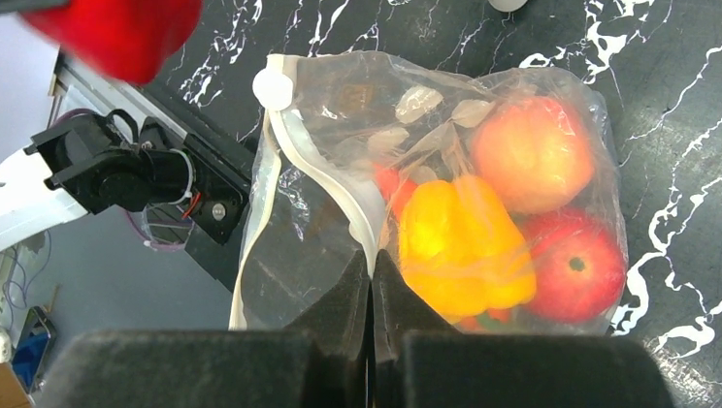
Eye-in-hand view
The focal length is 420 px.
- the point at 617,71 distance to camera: 29.4 centimeters
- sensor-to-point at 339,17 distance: 40.8 centimeters
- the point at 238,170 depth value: 48.1 centimeters
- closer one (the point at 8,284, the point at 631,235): the point at 631,235
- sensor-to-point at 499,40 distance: 33.4 centimeters
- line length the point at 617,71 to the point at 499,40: 9.1 centimeters
